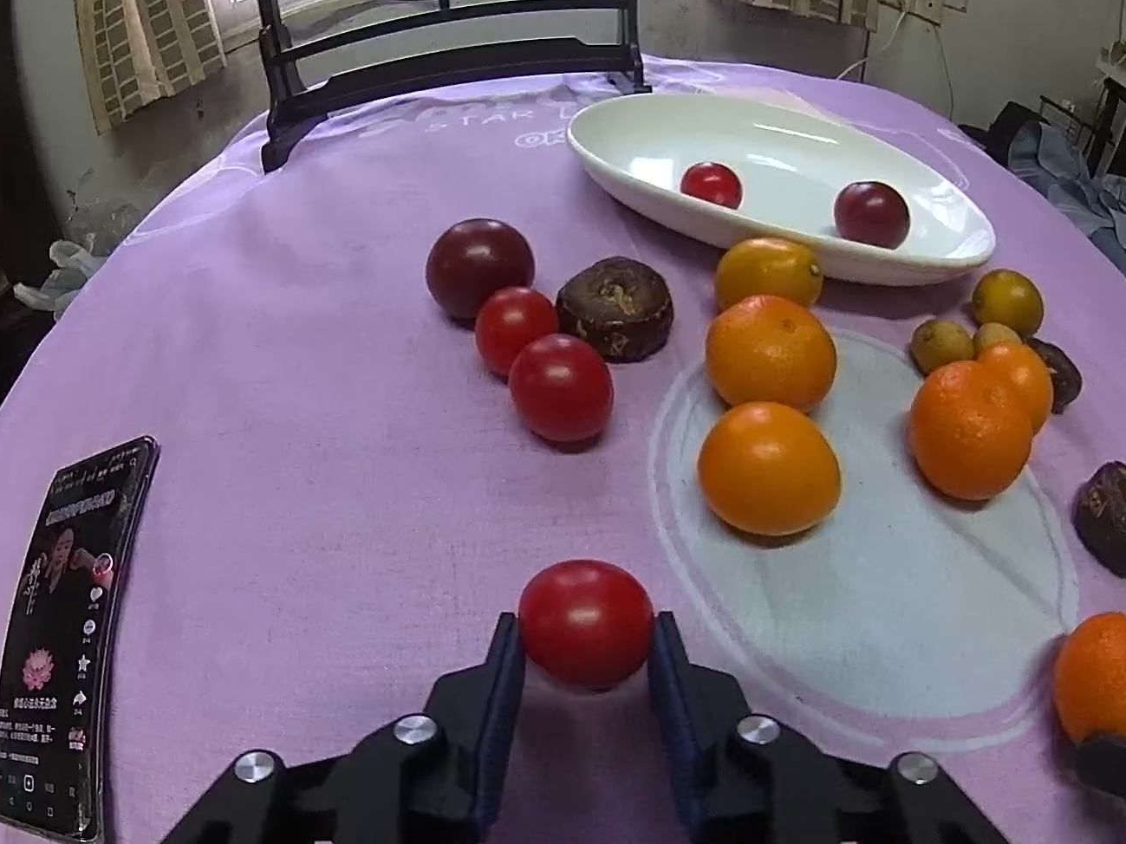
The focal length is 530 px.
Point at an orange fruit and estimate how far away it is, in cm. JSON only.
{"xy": [767, 466], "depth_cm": 12.5}
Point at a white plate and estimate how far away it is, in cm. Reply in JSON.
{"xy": [637, 142], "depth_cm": 28.3}
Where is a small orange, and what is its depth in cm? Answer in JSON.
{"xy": [970, 424], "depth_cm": 12.8}
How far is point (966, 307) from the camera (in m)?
0.212
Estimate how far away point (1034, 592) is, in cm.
12.6
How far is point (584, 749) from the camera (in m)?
0.113
